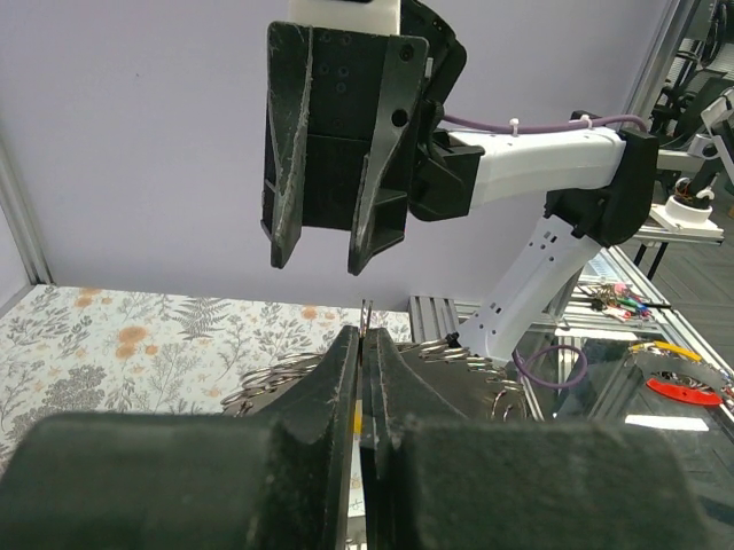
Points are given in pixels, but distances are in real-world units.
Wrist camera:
line length pixel 614,199 to pixel 55,97 ... 814 millimetres
measured depth of pixel 184,378 ... 676 millimetres
depth to pixel 244,210 ... 805 millimetres
